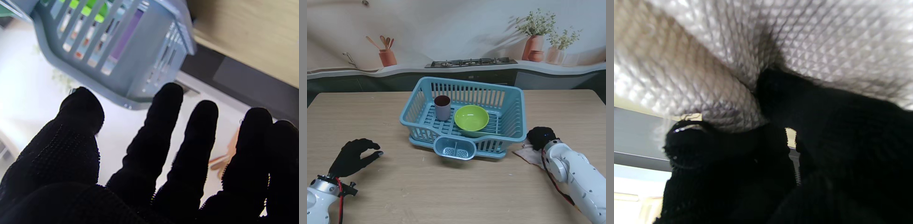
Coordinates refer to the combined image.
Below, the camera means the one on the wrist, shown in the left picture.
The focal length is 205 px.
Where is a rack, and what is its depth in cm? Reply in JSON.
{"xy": [140, 40], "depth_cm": 24.4}
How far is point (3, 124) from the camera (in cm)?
90.6
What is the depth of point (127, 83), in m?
0.244
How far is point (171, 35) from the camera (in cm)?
29.3
